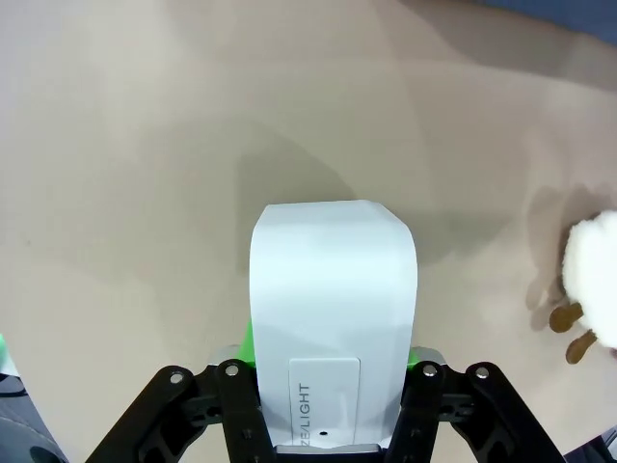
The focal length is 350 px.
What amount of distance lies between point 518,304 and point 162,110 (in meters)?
0.222

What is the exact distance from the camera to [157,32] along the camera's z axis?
13.7 centimetres

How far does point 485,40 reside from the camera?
14.6 centimetres

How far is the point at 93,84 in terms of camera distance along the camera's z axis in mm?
141

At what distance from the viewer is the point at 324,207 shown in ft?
0.385

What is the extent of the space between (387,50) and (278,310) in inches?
5.04

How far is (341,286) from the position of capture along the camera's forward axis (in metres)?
0.091

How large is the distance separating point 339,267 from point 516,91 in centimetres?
14.7

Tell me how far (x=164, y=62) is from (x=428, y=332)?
0.642 feet

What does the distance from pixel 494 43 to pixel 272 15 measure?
0.114 m

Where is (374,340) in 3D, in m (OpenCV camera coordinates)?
(0.018, 0.028, 0.094)

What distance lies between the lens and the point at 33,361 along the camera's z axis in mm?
176

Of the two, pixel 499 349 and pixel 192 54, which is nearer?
pixel 192 54

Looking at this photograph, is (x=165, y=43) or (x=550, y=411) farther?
(x=550, y=411)

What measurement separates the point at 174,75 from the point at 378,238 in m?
0.122

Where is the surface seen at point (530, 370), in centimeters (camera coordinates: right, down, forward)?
(15.5, 9.3, 19.9)

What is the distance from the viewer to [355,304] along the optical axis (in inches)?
3.61

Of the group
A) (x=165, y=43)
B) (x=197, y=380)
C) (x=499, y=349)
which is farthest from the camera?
(x=499, y=349)

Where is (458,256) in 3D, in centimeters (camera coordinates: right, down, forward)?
(7.8, 0.9, 17.4)

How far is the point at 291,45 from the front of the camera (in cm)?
14.4

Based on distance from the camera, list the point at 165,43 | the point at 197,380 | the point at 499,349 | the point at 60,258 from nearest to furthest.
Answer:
the point at 197,380, the point at 165,43, the point at 60,258, the point at 499,349

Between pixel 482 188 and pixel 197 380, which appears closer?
pixel 197 380

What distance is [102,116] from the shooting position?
14.5 centimetres
